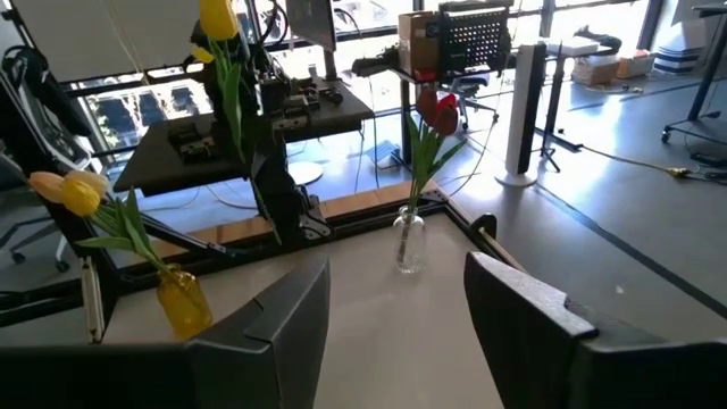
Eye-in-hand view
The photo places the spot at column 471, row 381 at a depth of 520 mm.
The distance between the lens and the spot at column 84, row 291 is 663 mm.
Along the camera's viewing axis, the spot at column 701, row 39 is 4028 mm out.
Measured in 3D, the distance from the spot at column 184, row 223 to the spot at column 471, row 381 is 2462 mm.
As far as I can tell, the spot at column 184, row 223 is 2525 mm from the camera.
